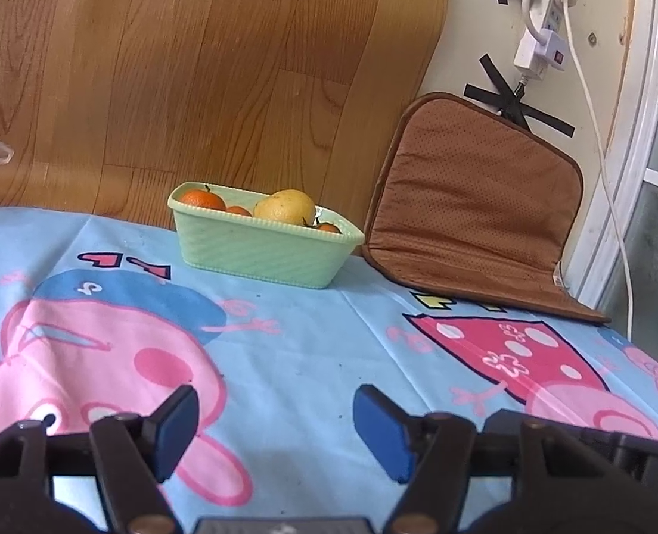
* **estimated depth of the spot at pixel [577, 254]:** 71.8 centimeters.
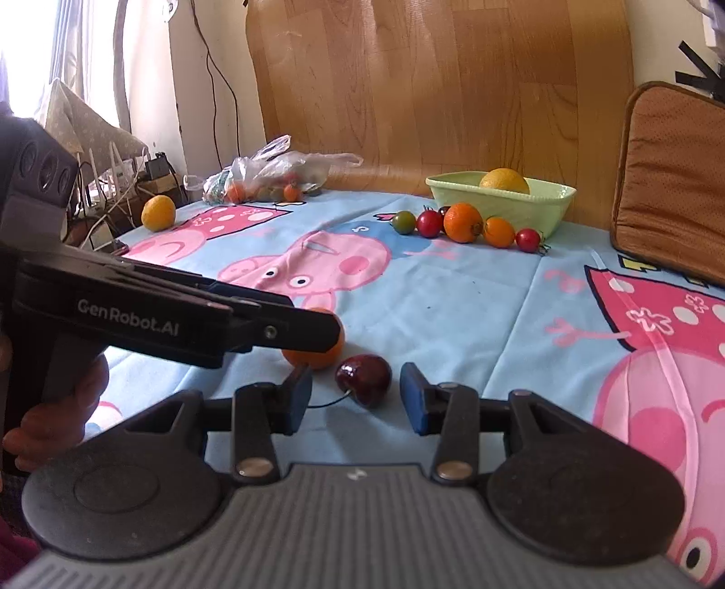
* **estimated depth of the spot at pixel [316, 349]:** 14.4 centimeters.
